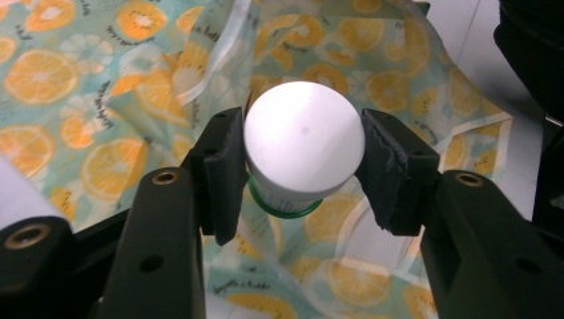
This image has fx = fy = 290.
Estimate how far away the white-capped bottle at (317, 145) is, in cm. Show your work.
True size ≈ 3.8 cm
Edges: (247, 156), (363, 139)
Apparent size = √((363 − 247)² + (156 − 139)²) = 117 px
Distance from the camera = focal length × true size / apparent size = 290 × 3.8 / 117 = 9.4 cm
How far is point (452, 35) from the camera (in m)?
0.35
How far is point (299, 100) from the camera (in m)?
0.09
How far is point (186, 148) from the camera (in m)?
0.15
